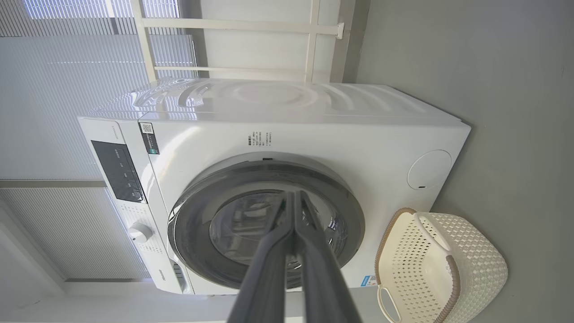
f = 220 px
What distance separates point [213, 64] from the camera? Estimated at 104.9 cm.
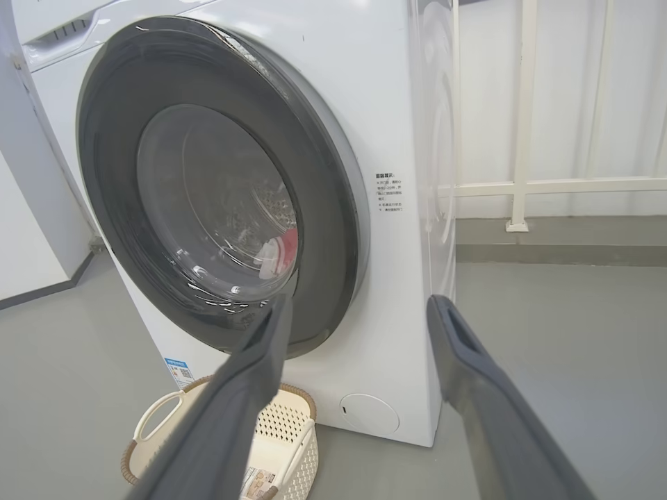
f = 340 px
What distance separates point [554, 341] from the camera? Estimated at 72.6 cm.
